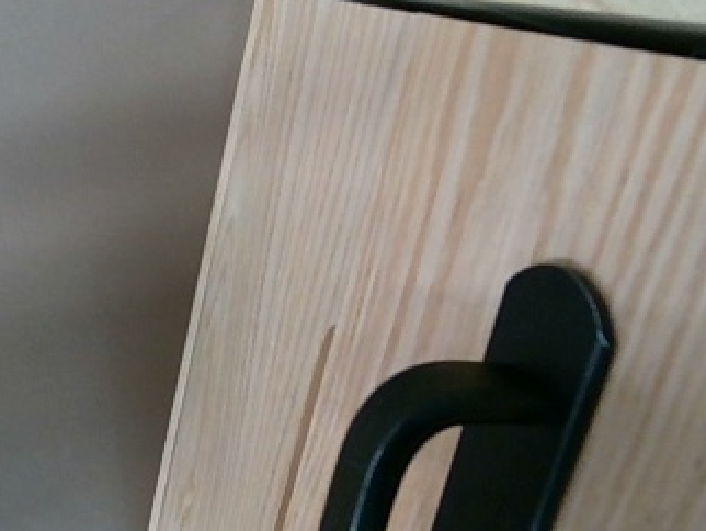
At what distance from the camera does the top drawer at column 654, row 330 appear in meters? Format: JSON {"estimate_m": 0.140}
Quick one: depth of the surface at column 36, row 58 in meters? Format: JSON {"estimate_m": 0.332}
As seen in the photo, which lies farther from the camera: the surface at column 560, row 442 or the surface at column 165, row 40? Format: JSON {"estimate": "surface at column 165, row 40"}
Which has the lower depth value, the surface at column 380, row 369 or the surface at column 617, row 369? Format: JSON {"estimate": "surface at column 617, row 369"}
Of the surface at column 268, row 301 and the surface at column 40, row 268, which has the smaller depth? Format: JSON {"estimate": "surface at column 268, row 301"}
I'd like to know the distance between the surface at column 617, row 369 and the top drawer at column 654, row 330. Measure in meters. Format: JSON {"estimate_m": 0.010}
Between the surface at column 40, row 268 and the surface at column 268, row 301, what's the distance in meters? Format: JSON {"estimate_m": 0.122}
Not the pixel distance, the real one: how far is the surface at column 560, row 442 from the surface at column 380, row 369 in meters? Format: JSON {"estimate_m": 0.072}
